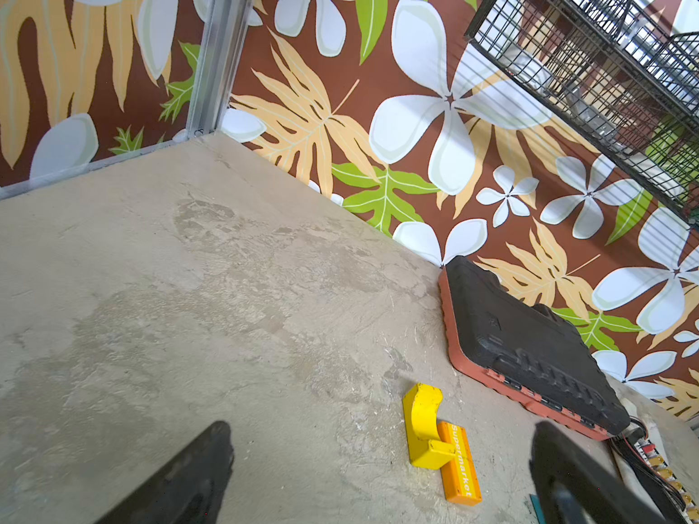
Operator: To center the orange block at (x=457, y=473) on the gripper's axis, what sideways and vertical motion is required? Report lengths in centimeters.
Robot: It's 6.6 centimeters to the right and 17.1 centimeters down in the gripper's frame.
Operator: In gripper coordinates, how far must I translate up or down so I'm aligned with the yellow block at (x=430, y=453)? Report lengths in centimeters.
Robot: The gripper's vertical error to the yellow block at (x=430, y=453), expressed in its own frame, is 14.7 centimeters down.
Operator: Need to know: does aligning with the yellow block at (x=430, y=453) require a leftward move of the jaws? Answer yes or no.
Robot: no
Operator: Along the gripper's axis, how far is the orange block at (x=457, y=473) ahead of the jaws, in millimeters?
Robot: 94 millimeters or so.
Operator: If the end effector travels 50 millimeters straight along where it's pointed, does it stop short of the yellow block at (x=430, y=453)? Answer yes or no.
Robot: yes
